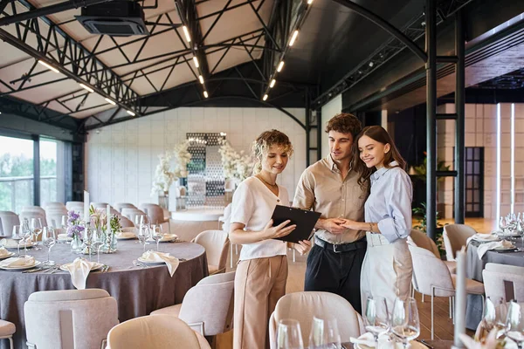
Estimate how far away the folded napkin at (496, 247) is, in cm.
453.9
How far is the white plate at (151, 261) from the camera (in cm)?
384.1
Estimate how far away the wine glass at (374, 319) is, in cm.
169.0
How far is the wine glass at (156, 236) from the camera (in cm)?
441.2
